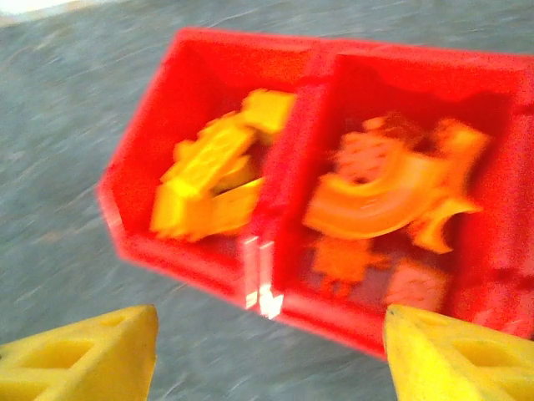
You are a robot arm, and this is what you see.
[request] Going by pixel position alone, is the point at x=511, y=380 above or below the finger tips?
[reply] below
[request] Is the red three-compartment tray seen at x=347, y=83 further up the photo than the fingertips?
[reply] yes
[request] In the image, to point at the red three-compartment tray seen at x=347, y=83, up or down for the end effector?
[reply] up
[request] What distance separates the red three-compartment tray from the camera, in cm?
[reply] approx. 22.4 centimeters
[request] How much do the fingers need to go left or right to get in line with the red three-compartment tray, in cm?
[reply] right: 5.3 centimeters
